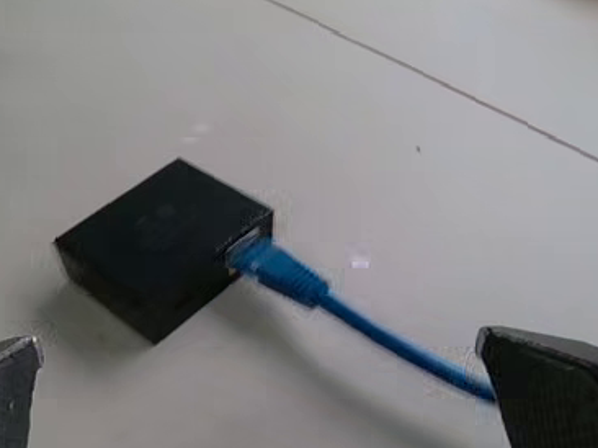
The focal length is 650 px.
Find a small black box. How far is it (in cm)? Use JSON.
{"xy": [146, 254], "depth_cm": 20.2}
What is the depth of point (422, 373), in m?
0.17
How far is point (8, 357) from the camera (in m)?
0.09
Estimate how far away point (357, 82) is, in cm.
28.5
